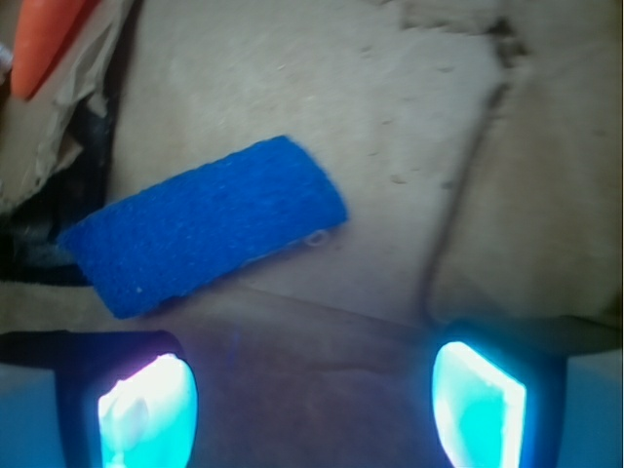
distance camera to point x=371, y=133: 0.090 m
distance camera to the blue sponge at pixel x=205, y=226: 0.076 m
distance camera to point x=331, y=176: 0.093 m
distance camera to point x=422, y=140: 0.088 m
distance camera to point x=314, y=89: 0.090 m
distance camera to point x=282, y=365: 0.097 m
